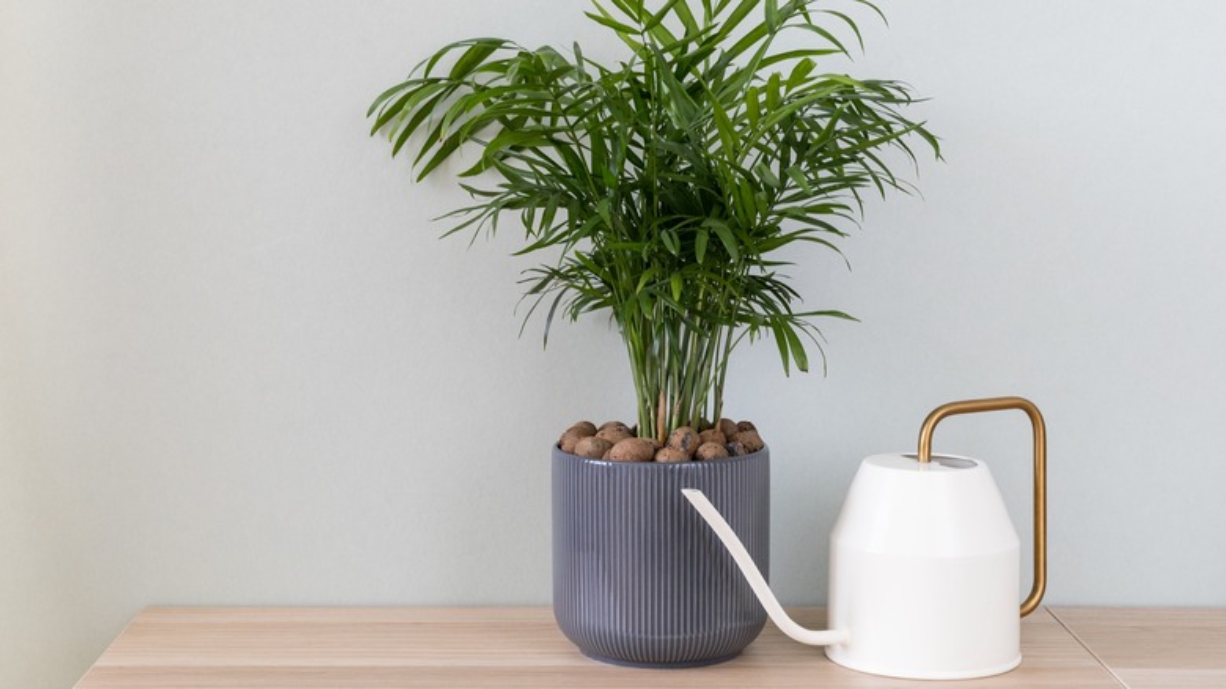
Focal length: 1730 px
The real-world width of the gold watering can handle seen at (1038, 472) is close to 3.2 inches.
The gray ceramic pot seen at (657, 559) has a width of 5.4 inches.
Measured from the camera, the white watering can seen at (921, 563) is 42.8 inches away.
